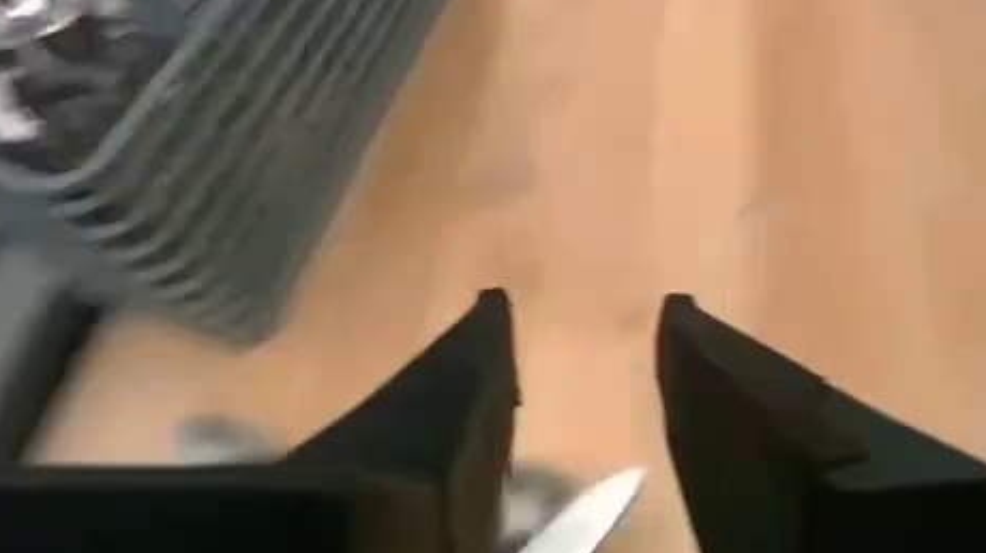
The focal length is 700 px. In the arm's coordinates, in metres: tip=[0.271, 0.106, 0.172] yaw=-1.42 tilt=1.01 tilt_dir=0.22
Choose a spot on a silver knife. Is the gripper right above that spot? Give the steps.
Silver knife: pixel (592, 528)
Going straight down, the gripper lands at: (619, 551)
Gap right in the picture ≈ -0.007 m
Gap up in the picture ≈ -0.001 m
Picture right, in the arm's axes = (cos(yaw), sin(yaw)) = (cos(-1.42), sin(-1.42)) = (0.150, -0.989)
Picture up, in the arm's axes = (-sin(yaw), cos(yaw)) = (0.989, 0.150)
Move = gap right × picture right + gap up × picture up = -0.007 × (0.150, -0.989) + (-0.001) × (0.989, 0.150) = (-0.002, 0.007) m
Target = tip + move = (0.271, 0.106) + (-0.002, 0.007) = (0.269, 0.113) m
Length of the move = √((-0.002)² + 0.007²) = 0.007 m
Lined up (within 0.02 m)? 0.007 < 0.02, so yes
